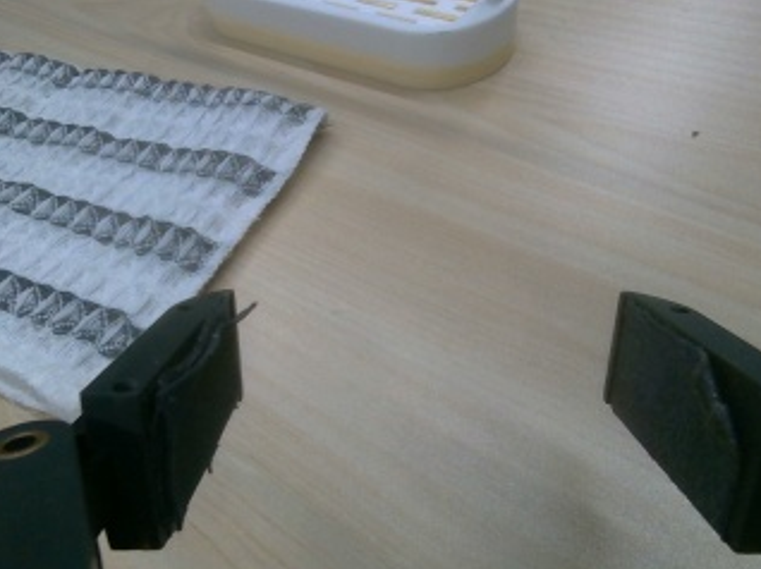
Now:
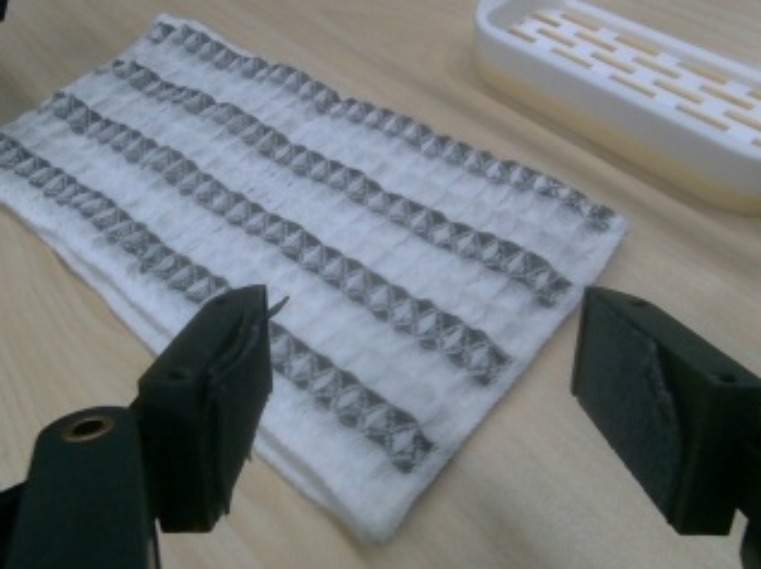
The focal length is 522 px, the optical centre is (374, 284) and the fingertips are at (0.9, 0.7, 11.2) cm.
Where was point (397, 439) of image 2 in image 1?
[107, 333]
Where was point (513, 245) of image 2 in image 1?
[222, 152]
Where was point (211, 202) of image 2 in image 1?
out of view
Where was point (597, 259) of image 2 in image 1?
[297, 147]
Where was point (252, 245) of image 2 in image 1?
out of view
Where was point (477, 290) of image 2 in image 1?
[190, 196]
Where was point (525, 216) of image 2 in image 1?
[234, 127]
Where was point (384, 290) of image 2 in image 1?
[108, 218]
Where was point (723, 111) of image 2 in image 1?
[414, 10]
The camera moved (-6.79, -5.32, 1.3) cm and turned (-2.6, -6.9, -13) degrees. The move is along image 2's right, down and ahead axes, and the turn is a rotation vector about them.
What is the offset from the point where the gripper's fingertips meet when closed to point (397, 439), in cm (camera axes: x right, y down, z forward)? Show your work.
In image 1: (107, 333)
Lens distortion: small
With the camera's turn undone = (107, 333) rotated by (2.6, 6.9, 13) degrees = (180, 256)
Parallax in x = 180 - 397 = -217 px
Pixels from centre = 180 - 374 = -194 px
Depth = (focal length × move right - pixels from centre × move ahead) / parallax = (522 × (-6.79) - (-194) × 1.3) / (-217) = (-3544.38 - (-252.2)) / (-217) = -3292.18 / (-217) = 15.2 cm
Right of the camera = (x - centre x) × depth / focal length = (397 - 374) × 15.2 / 522 = 0.7 cm
Down from the camera = (y - centre y) × depth / focal length = (439 - 284) × 15.2 / 522 = 4.5 cm
From the fingertips = (right, down, depth) - fingertips = (0.7, 4.5, 15.2) - (0.9, 0.7, 11.2) = (-0.2, 3.8, 4.0) cm
Would the fingertips close on that exact spot? no
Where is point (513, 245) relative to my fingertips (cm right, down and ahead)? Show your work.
In image 1: (222, 152)
Lens distortion: small
With the camera's turn undone = (222, 152) rotated by (2.6, 6.9, 13) degrees = (322, 106)
Parallax in x = 322 - 513 = -191 px
Pixels from centre = 322 - 374 = -52 px
Depth = (focal length × move right - pixels from centre × move ahead) / parallax = (522 × (-6.79) - (-52) × 1.3) / (-191) = (-3544.38 - (-67.6)) / (-191) = -3476.78 / (-191) = 18.2 cm
Right of the camera = (x - centre x) × depth / focal length = (513 - 374) × 18.2 / 522 = 4.8 cm
Down from the camera = (y - centre y) × depth / focal length = (245 - 284) × 18.2 / 522 = -1.4 cm
From the fingertips = (right, down, depth) - fingertips = (4.8, -1.4, 18.2) - (0.9, 0.7, 11.2) = (3.9, -2.1, 7.0) cm
Would the fingertips close on that exact spot? no
